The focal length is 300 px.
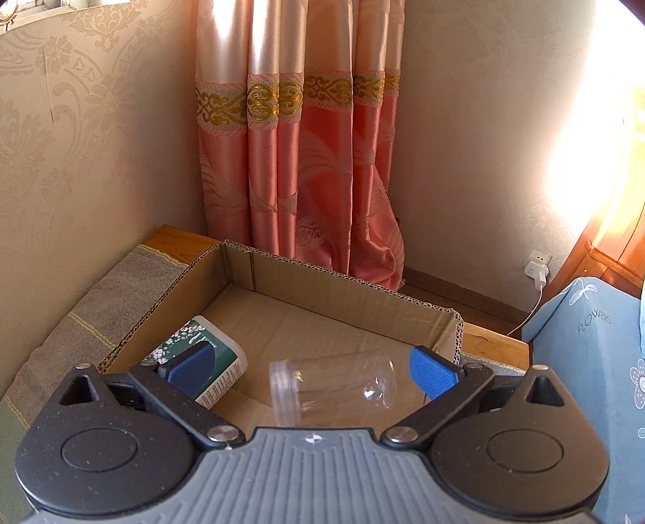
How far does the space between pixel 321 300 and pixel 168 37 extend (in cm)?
42.0

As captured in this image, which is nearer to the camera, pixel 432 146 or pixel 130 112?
pixel 130 112

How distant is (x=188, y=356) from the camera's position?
101mm

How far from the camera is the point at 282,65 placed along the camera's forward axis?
343 millimetres

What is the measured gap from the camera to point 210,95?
355 mm

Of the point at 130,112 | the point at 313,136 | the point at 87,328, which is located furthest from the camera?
the point at 313,136

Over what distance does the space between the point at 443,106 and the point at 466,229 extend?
0.41 meters

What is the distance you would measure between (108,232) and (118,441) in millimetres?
409

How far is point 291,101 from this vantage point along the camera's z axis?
1.296 feet

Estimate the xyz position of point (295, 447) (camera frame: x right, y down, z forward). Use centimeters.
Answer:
(-0.5, 3.6, 5.1)

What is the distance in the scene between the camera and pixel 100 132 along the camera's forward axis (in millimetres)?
278

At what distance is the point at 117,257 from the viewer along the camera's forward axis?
0.38 meters

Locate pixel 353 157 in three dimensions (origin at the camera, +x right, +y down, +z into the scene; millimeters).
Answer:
(65, -221, 614)

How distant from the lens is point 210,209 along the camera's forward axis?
50.8 cm

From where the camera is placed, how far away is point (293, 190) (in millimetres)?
498

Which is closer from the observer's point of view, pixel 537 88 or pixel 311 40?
pixel 311 40

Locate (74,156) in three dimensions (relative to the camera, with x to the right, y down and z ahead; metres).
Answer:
(-0.295, -0.132, 0.256)

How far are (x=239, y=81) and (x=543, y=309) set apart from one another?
0.97 meters

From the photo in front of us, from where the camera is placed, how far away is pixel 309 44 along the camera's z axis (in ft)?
1.39

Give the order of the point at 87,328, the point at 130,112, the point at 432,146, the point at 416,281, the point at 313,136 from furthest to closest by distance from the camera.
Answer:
the point at 416,281 > the point at 432,146 > the point at 313,136 > the point at 130,112 > the point at 87,328

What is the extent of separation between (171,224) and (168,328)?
0.28 metres

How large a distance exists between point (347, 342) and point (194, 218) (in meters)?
0.38

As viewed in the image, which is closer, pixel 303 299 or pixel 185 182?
pixel 303 299
